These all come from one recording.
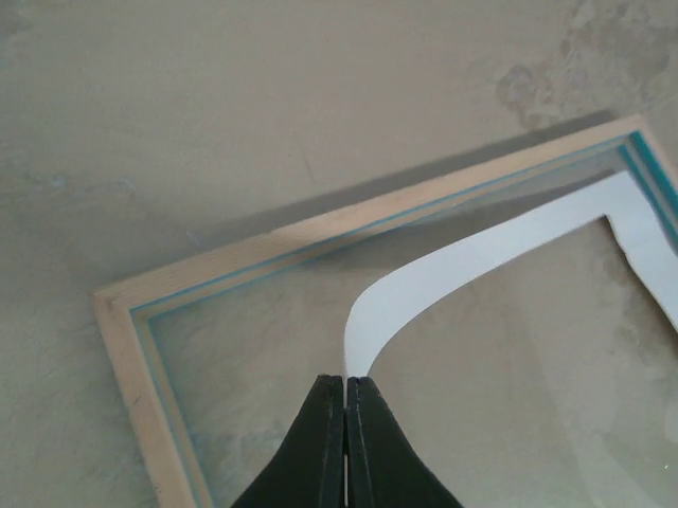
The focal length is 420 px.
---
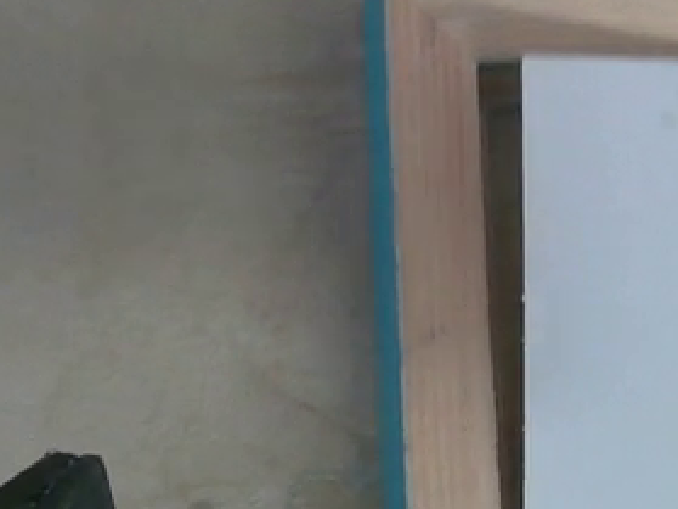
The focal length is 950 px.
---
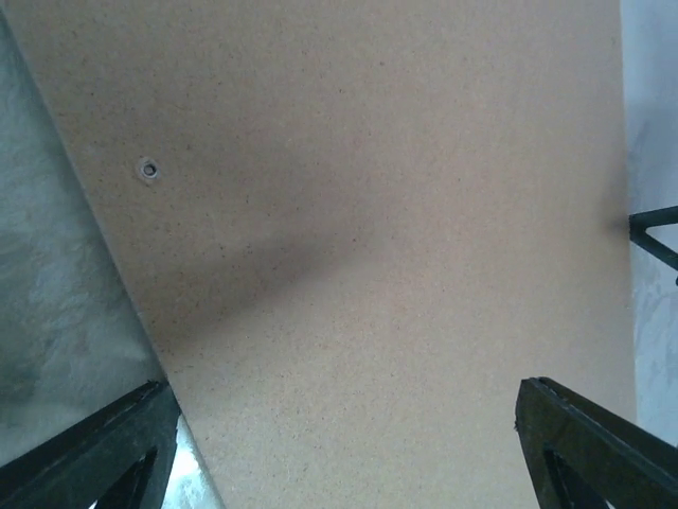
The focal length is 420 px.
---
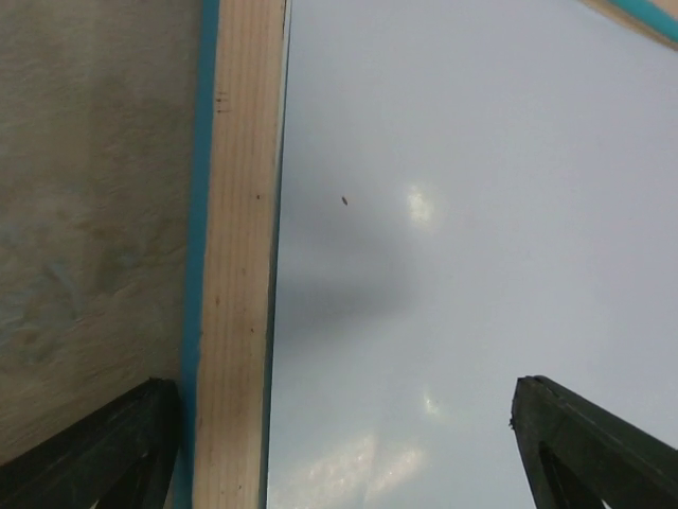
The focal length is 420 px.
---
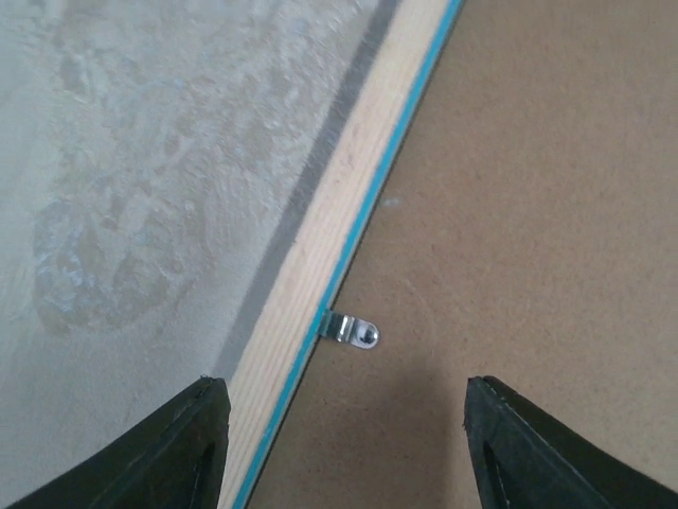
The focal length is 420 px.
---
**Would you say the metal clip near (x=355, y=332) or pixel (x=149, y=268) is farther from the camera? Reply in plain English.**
When the metal clip near (x=355, y=332) and pixel (x=149, y=268) are compared by camera distance, the farther is pixel (x=149, y=268).

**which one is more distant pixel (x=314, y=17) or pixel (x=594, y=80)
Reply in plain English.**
Of pixel (x=314, y=17) and pixel (x=594, y=80), the one with the larger depth is pixel (x=314, y=17).

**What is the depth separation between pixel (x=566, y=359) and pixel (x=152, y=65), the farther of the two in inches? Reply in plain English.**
With pixel (x=566, y=359) set to zero depth, pixel (x=152, y=65) sits at 2.7 inches.

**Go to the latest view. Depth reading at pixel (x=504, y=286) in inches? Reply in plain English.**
The camera depth at pixel (x=504, y=286) is 4.4 inches.

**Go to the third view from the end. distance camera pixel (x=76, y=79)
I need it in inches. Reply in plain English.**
The distance from the camera to pixel (x=76, y=79) is 3.3 inches.

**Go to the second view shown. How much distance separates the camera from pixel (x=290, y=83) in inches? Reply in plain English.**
Looking through the camera, pixel (x=290, y=83) is about 6.3 inches away.

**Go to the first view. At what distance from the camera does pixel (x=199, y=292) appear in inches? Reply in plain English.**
From where the picture was taken, pixel (x=199, y=292) is about 8.9 inches away.

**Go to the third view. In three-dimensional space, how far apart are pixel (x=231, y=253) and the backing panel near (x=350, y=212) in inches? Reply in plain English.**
Pixel (x=231, y=253) and the backing panel near (x=350, y=212) sit about 1.6 inches from each other.

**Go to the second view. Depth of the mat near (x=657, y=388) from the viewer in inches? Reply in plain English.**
The mat near (x=657, y=388) lies at roughly 6.2 inches from the camera.

